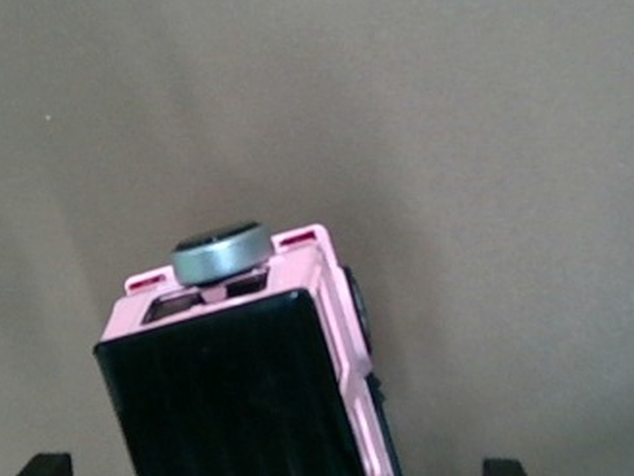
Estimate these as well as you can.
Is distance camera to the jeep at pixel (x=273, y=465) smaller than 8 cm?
Nope.
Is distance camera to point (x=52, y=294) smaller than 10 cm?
Nope.
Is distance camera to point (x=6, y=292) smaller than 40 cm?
Yep.
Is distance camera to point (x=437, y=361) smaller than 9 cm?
Nope.
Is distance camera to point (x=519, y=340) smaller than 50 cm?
Yep.
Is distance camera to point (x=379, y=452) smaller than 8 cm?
Nope.
